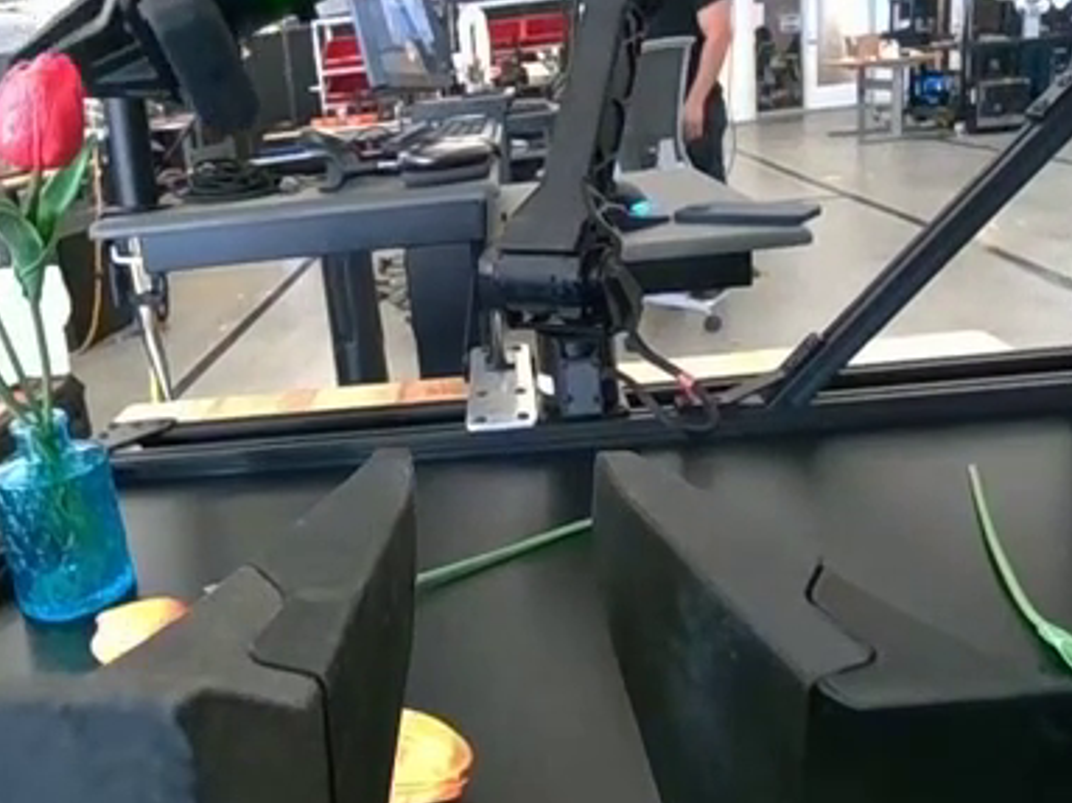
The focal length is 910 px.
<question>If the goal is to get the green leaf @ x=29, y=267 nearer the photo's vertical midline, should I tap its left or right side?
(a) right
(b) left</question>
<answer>b</answer>
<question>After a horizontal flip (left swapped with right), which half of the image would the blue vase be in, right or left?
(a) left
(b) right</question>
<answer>b</answer>
